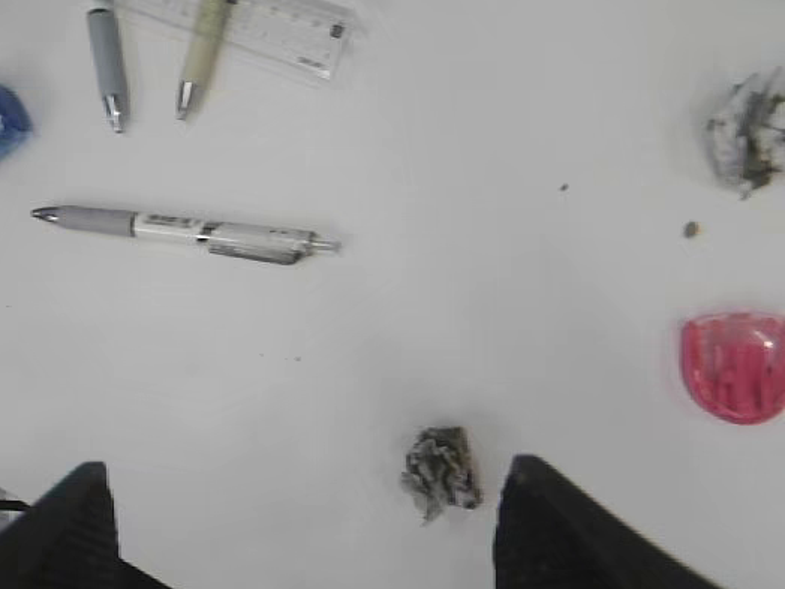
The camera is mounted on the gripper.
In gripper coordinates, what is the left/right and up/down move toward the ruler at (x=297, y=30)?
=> 0.3 cm right; 5.7 cm up
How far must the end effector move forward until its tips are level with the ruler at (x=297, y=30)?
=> 24.6 cm
